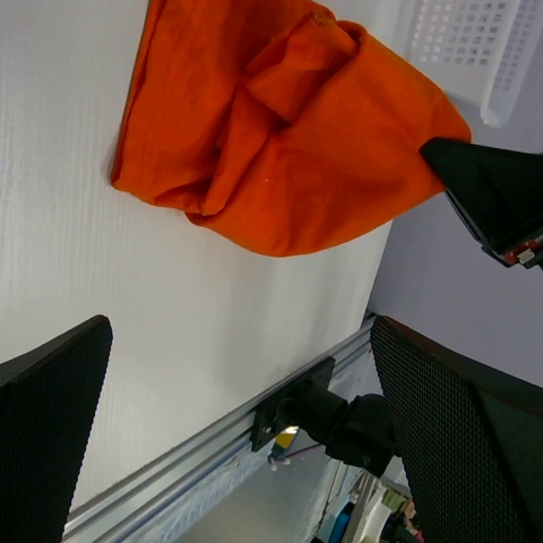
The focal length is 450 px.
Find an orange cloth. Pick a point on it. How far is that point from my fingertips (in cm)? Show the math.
Where the fingertips would meet: pixel (239, 328), depth ≈ 14.9 cm
Orange cloth: pixel (275, 123), depth ≈ 28.1 cm
Ahead = object depth − fingertip depth = 28.1 − 14.9 = 13.2 cm
Right of the fingertips ≈ 2.0 cm
Down from the fingertips ≈ -11.3 cm
Distance = √(ahead² + right² + down²) = √(13.2² + 2.0² + (-11.3)²) = 17.5 cm
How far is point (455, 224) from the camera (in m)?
0.753
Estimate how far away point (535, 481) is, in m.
0.069
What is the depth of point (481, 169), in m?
0.284
